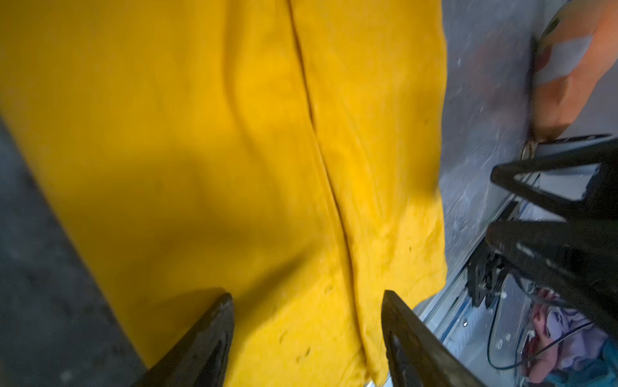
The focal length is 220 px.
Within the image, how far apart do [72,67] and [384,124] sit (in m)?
0.142

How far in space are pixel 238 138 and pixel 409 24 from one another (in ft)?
0.447

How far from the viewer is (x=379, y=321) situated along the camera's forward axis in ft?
0.536

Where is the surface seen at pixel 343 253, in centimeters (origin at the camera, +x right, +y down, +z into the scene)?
(2.2, 4.0, 13.7)

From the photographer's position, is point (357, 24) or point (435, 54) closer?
point (357, 24)

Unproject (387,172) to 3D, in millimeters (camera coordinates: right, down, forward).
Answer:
(53, -8, 147)

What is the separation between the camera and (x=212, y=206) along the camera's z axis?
89 millimetres

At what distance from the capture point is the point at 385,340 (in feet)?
0.295

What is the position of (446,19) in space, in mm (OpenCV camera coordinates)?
(118, -132, 184)

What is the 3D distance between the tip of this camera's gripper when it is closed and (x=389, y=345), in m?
0.035

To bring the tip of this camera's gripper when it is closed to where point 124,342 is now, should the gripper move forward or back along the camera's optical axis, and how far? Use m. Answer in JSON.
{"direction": "back", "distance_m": 0.020}

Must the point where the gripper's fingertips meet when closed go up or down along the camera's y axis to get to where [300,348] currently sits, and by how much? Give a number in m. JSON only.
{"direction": "down", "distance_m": 0.037}

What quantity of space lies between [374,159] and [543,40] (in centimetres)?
44.2

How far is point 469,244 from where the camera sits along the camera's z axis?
0.275 meters

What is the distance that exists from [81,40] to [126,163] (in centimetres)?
3.5

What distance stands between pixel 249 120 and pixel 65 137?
56 millimetres

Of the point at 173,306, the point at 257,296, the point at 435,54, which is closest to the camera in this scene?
the point at 173,306

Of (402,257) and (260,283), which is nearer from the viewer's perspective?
(260,283)

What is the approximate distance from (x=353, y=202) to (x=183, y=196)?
91 mm

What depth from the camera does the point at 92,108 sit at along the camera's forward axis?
6.6 centimetres

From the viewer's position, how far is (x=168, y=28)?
0.243 feet

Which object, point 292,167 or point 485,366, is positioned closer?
point 292,167

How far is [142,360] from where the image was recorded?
0.259ft

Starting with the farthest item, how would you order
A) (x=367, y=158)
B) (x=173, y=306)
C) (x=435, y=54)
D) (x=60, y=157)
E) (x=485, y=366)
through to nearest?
(x=485, y=366)
(x=435, y=54)
(x=367, y=158)
(x=173, y=306)
(x=60, y=157)

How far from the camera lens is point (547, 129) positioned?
0.375 m

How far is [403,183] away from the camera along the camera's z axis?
159 millimetres

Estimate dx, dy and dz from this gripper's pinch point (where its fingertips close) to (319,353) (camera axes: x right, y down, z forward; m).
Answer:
(0.006, 0.047, 0.039)
